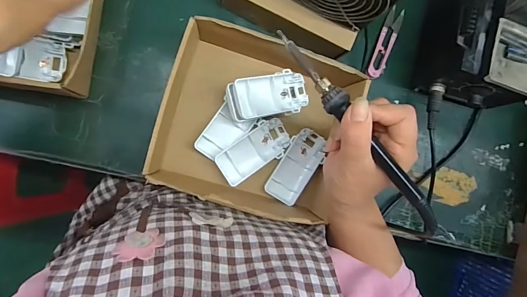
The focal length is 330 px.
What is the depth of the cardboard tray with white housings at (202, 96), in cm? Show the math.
Edges: (182, 36), (366, 96)
Physical span across the view ≈ 22.7 cm
Span in pixels = √((366 - 182)² + (96 - 36)²) = 194 px
Depth = focal length · physical span / span in pixels = 330 · 22.7 / 194 = 38.6 cm
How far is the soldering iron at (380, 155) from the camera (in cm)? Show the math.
Edges: (277, 30), (435, 230)
Physical span across the view ≈ 21.7 cm
Span in pixels = √((435 - 277)² + (230 - 30)²) = 255 px
Depth = focal length · physical span / span in pixels = 330 · 21.7 / 255 = 28.1 cm
